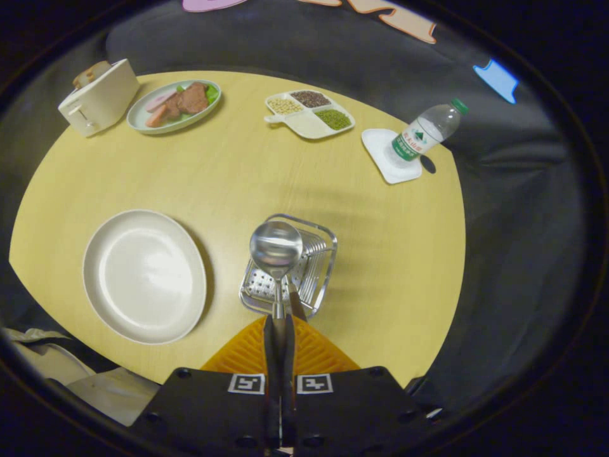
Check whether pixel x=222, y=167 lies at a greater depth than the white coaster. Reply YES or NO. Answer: NO
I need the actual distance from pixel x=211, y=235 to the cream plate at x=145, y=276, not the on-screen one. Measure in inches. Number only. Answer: 5.0
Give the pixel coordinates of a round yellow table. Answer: x=227, y=171
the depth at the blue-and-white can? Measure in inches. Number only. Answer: Not in view
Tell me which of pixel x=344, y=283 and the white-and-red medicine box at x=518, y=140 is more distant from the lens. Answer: White-and-red medicine box not found
